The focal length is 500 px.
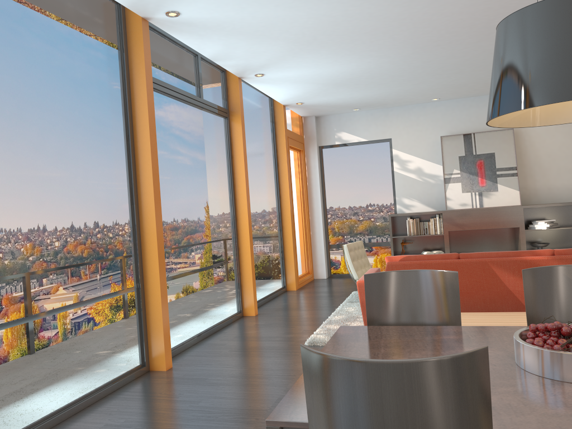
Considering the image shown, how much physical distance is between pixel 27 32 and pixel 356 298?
16.2ft

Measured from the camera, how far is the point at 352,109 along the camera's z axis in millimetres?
9168

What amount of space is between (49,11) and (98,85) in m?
0.66

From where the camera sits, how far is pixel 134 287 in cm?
435

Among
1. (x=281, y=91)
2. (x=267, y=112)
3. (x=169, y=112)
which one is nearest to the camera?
(x=169, y=112)

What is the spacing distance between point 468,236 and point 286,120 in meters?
3.72

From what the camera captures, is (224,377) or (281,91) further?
(281,91)

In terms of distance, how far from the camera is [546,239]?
8.39 metres

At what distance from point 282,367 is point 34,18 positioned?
3.28 metres

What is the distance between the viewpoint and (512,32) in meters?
1.68

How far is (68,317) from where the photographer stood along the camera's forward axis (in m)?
3.57

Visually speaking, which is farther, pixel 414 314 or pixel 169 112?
pixel 169 112

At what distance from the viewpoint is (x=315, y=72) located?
6573 millimetres

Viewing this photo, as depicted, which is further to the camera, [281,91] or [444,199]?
[444,199]

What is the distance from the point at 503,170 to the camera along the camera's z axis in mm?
8471

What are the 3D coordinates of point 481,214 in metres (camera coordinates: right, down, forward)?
(3.23, 0.07, 8.19)

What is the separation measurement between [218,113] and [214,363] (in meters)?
3.15

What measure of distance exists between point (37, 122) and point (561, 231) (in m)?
8.07

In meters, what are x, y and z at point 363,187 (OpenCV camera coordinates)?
(1.49, -0.44, 9.52)

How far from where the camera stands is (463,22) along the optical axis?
508 cm

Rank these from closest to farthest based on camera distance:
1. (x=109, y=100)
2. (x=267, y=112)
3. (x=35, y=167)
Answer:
(x=35, y=167), (x=109, y=100), (x=267, y=112)

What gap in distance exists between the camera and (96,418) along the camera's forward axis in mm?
3408

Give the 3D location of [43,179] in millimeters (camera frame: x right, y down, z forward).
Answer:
(-1678, -216, 3432)
